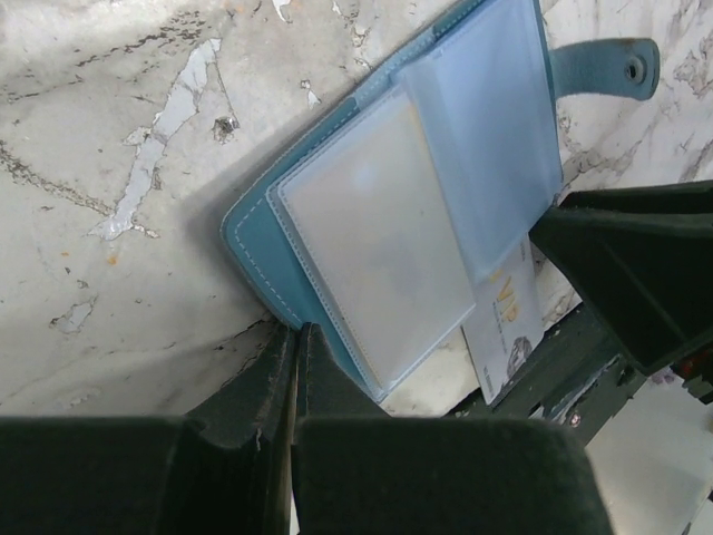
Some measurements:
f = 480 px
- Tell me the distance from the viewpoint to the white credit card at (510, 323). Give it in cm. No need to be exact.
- approximately 24 cm
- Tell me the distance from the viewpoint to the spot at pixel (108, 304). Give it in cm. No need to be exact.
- approximately 11 cm
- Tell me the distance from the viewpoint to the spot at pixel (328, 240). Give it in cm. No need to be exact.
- approximately 15 cm
